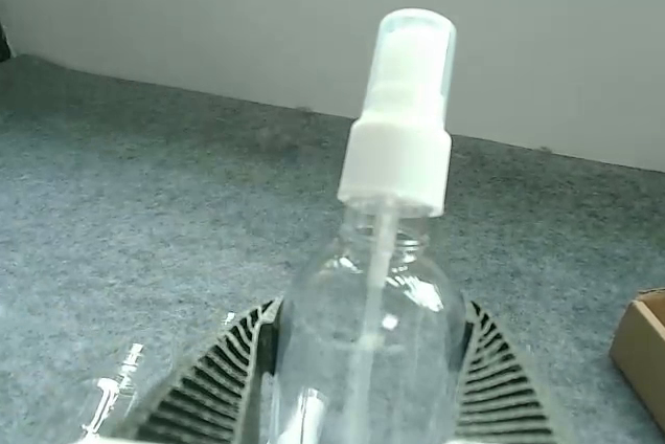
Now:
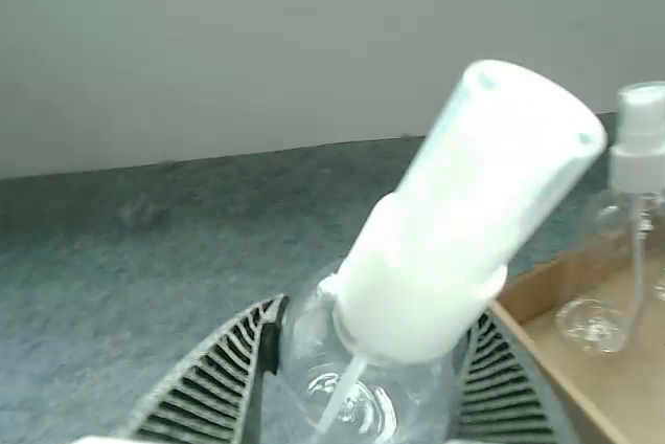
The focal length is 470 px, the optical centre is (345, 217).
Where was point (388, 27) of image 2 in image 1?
[570, 35]
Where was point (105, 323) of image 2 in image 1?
[224, 216]
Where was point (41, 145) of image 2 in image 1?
[202, 60]
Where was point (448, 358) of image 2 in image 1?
moved
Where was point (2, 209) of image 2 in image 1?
[150, 104]
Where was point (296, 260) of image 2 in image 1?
hidden
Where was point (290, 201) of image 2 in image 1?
hidden
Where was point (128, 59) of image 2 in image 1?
[311, 1]
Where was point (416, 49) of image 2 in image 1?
[590, 65]
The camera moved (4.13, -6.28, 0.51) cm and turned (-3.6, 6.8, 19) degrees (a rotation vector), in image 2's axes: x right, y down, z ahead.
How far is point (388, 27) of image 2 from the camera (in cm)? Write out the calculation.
Same point in image 1: (570, 35)
Lens distortion: small
Corrected for the turn = (570, 35) rotated by (3.6, -6.8, -19) degrees = (437, -46)
Parallax in y = -46 - 27 = -73 px
Pixels from centre = -46 - 217 = -263 px
Depth = (focal length * move down - pixels from centre * move ahead) / parallax = (470 * (-6.28) - (-263) * 0.51) / (-73) = (-2951.6 - (-134.13)) / (-73) = -2817.47 / (-73) = 38.6 cm
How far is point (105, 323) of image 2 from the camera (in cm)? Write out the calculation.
Same point in image 1: (224, 216)
Lens distortion: small
Corrected for the turn = (224, 216) rotated by (3.6, -6.8, -19) degrees = (165, 237)
Parallax in y = 237 - 323 = -86 px
Pixels from centre = 237 - 217 = 20 px
Depth = (focal length * move down - pixels from centre * move ahead) / parallax = (470 * (-6.28) - 20 * 0.51) / (-86) = (-2951.6 - 10.2) / (-86) = -2961.8 / (-86) = 34.4 cm
